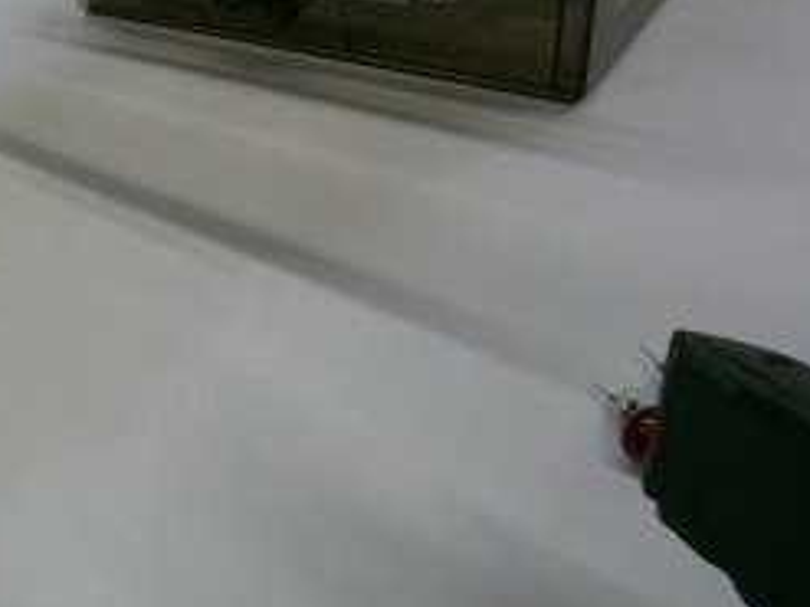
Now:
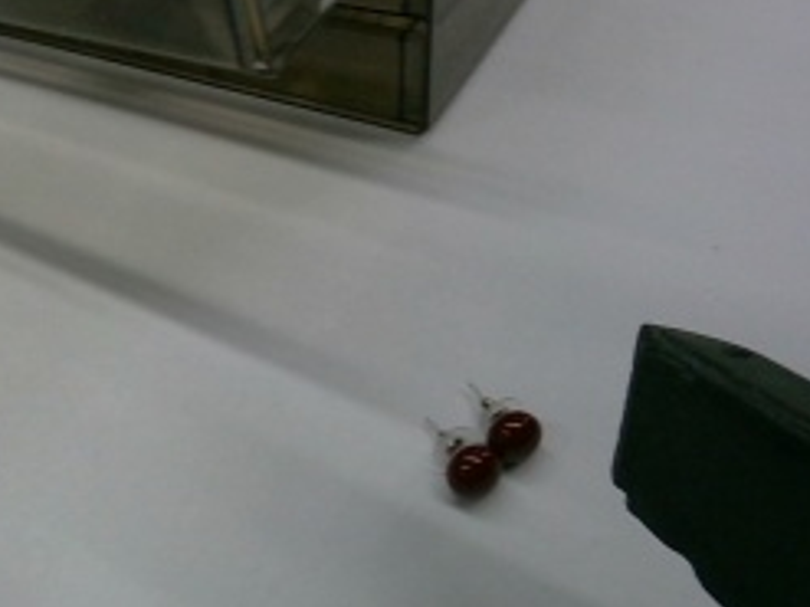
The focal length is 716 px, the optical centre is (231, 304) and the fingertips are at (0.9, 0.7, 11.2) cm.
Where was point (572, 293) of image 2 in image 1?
[753, 259]
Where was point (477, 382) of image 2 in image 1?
[649, 346]
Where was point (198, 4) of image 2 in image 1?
out of view
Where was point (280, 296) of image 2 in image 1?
[426, 260]
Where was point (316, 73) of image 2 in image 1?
[461, 46]
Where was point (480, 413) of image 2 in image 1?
[653, 378]
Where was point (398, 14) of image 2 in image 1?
out of view
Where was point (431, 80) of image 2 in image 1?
[591, 43]
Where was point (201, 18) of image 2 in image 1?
out of view
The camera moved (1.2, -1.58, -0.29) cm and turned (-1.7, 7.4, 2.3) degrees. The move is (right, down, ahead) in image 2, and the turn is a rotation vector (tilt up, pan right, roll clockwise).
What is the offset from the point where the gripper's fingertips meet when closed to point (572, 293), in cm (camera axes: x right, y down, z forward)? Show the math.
Match in image 1: (753, 259)
Lens distortion: small
With the camera's turn undone = (753, 259) rotated by (1.7, -7.4, -2.3) degrees = (622, 224)
Disparity in y = 224 - 293 = -69 px
Pixels from centre = 224 - 304 = -80 px
Depth = (focal length · move down - pixels from centre · move ahead) / disparity = (716 · (-1.58) - (-80) · (-0.29)) / (-69) = (-1131.28 - 23.2) / (-69) = -1154.48 / (-69) = 16.7 cm
Right of the camera = (x - centre x) · depth / focal length = (572 - 231) · 16.7 / 716 = 8.0 cm
Down from the camera = (y - centre y) · depth / focal length = (293 - 304) · 16.7 / 716 = -0.3 cm
Offset = (right, down, depth) - fingertips = (8.0, -0.3, 16.7) - (0.9, 0.7, 11.2) = (7.1, -1.0, 5.5) cm
If I closed now, would that point be between the fingertips? no
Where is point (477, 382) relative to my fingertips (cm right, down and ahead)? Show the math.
Match in image 1: (649, 346)
Lens distortion: small
With the camera's turn undone = (649, 346) rotated by (1.7, -7.4, -2.3) degrees = (534, 309)
Disparity in y = 309 - 382 = -73 px
Pixels from centre = 309 - 304 = 5 px
Depth = (focal length · move down - pixels from centre · move ahead) / disparity = (716 · (-1.58) - 5 · (-0.29)) / (-73) = (-1131.28 - (-1.45)) / (-73) = -1129.83 / (-73) = 15.5 cm
Right of the camera = (x - centre x) · depth / focal length = (477 - 231) · 15.5 / 716 = 5.3 cm
Down from the camera = (y - centre y) · depth / focal length = (382 - 304) · 15.5 / 716 = 1.7 cm
Offset = (right, down, depth) - fingertips = (5.3, 1.7, 15.5) - (0.9, 0.7, 11.2) = (4.4, 1.0, 4.3) cm
If I closed now, would that point be between the fingertips? no
